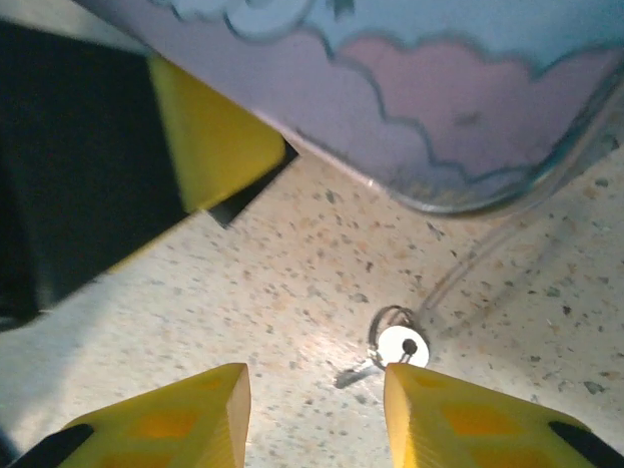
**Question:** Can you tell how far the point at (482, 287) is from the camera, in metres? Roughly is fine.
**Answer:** 0.12 metres

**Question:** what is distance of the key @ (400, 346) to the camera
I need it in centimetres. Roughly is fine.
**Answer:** 13 centimetres

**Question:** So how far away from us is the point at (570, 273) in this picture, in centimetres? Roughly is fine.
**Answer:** 11 centimetres

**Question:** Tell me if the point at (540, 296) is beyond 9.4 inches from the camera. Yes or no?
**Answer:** No

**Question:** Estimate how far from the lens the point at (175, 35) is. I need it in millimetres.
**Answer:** 79 millimetres

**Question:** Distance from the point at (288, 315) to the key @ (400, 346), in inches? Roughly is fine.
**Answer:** 2 inches

